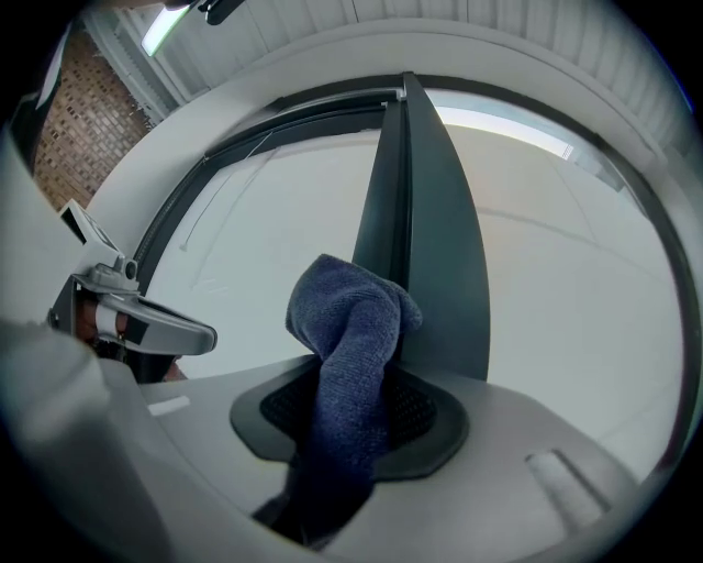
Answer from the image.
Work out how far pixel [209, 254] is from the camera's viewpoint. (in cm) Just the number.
32.7
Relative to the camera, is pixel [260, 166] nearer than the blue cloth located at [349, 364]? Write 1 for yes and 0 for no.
0
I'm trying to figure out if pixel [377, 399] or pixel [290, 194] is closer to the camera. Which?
pixel [377, 399]
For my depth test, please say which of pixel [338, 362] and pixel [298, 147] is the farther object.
pixel [298, 147]
